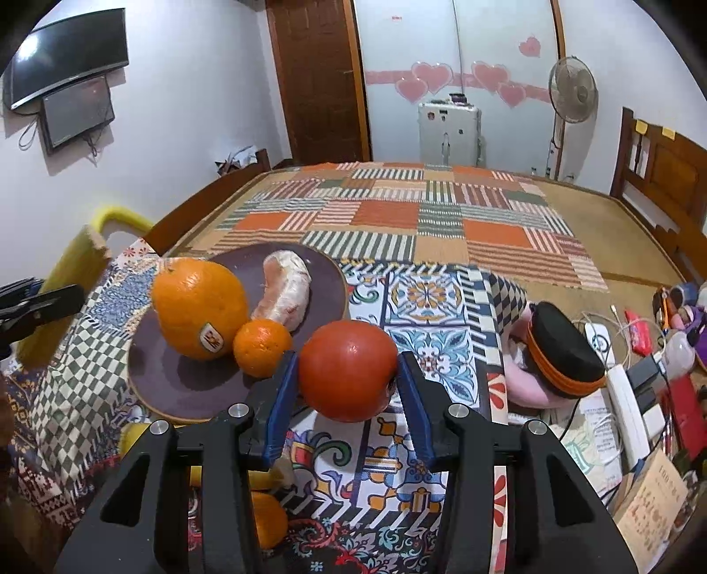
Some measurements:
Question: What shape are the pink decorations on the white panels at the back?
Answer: Heart-shaped

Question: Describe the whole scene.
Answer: A black and blue gripper is holding up a round red tomato in front of a table covered with a colourful patterned cloth. Citrus fruit sits on and near a plate, and assorted small items are cluttered on the right. Behind them are a patchwork cover, a standing fan, a door and screens mounted on the wall.

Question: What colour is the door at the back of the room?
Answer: The door is brown.

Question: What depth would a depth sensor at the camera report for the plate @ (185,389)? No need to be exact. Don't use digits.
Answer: sixteen centimetres

